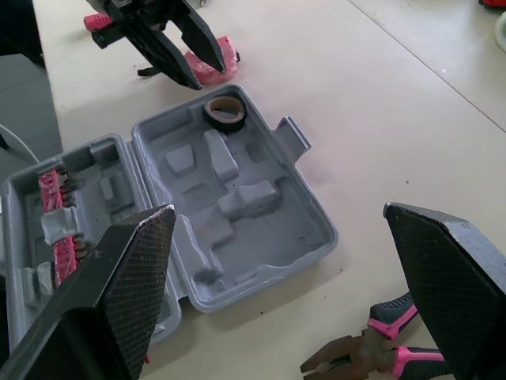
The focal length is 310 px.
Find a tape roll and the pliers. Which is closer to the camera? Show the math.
Tape roll: pixel (224, 111), depth ≈ 31.6 cm
Pliers: pixel (349, 358), depth ≈ 19.9 cm
Comparison: 19.9 < 31.6
Closer to the camera: pliers
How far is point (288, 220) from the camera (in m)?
0.257
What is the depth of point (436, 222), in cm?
7.5
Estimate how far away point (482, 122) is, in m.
0.289
